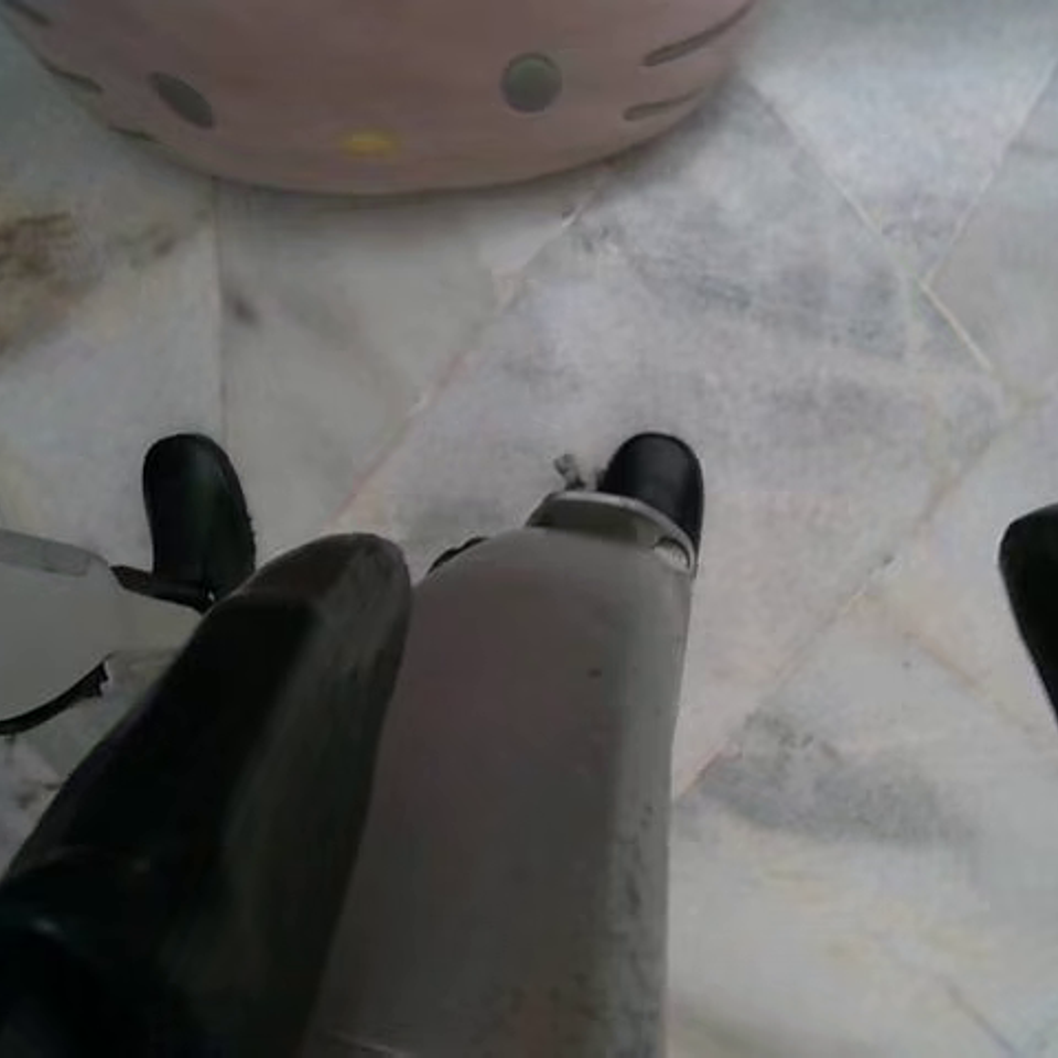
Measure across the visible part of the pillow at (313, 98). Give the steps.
Real span ≈ 36.9 cm
Endpoints: (80, 98), (702, 98)
Span in pixels = 702 - 80 = 622 px
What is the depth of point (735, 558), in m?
0.614
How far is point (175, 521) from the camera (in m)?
0.593
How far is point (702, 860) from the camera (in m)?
0.643
